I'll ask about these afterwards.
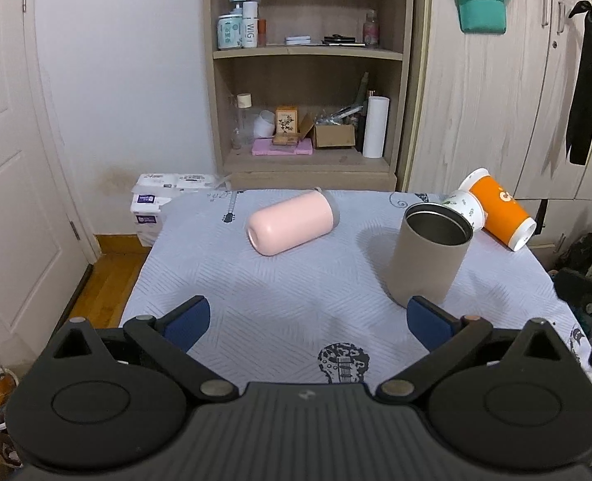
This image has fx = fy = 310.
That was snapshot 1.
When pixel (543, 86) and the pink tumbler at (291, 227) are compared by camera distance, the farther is pixel (543, 86).
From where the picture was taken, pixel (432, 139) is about 704 mm away.
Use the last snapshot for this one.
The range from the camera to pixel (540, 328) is 74 mm.
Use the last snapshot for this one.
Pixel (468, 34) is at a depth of 523 mm.
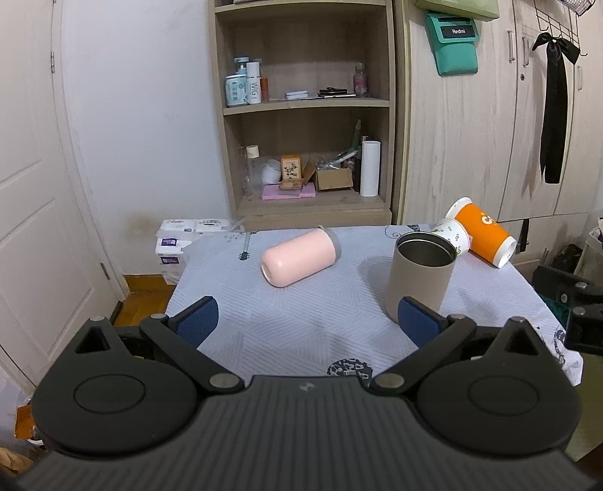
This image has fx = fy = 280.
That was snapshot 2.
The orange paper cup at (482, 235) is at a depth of 436 mm.
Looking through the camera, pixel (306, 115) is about 983 mm away.
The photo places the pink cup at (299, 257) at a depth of 412 mm.
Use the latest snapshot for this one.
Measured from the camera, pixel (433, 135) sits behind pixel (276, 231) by 127 mm.
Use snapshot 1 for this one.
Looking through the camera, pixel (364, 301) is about 352 mm away.
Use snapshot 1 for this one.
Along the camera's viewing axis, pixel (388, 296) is 356 mm out.
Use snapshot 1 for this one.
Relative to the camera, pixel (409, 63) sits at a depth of 647 mm.
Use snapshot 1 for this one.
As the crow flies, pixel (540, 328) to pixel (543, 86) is 909 mm.
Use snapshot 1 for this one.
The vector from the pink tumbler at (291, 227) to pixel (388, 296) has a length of 149 mm.
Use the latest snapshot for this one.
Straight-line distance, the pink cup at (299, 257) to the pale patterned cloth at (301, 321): 95 mm.
